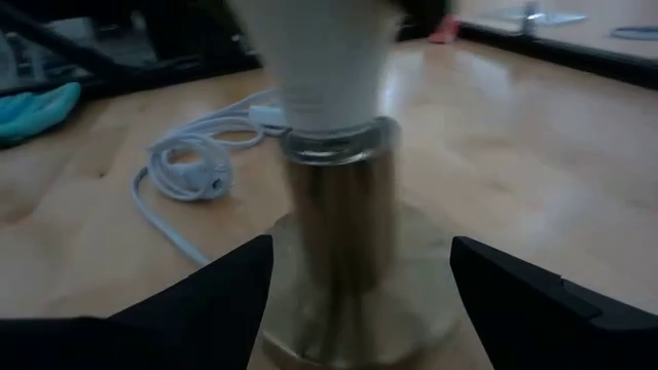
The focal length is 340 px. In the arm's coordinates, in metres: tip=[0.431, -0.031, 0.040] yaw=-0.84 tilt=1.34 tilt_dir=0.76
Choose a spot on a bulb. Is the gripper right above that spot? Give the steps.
Bulb: pixel (321, 39)
Spot straight below the gripper: (370, 327)
Offset right in the image ~ -0.006 m
Offset up in the image ~ 0.017 m
Image right, in the arm's axes = (cos(yaw), sin(yaw)) = (cos(-0.84), sin(-0.84)) = (0.667, -0.745)
Image up, in the arm's axes = (-sin(yaw), cos(yaw)) = (0.745, 0.667)
Move = offset right * image right + offset up * image up = -0.006 * (0.667, -0.745) + 0.017 * (0.745, 0.667) = (0.009, 0.016) m
Goal = tip + move = (0.431, -0.031) + (0.009, 0.016) = (0.440, -0.015) m
Distance to move = sqrt(0.009**2 + 0.016**2) = 0.018 m
Lined up (within 0.02 m)? 0.018 < 0.02, so yes
